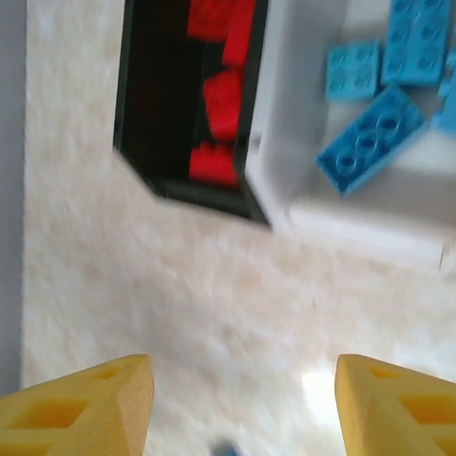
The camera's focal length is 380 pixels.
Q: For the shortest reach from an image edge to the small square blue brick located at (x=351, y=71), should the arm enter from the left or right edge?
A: right
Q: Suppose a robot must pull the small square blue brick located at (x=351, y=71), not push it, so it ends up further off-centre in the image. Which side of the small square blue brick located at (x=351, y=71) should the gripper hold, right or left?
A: right
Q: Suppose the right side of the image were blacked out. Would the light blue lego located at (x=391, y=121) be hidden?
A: yes
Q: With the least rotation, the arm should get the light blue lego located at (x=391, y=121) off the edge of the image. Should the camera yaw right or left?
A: left
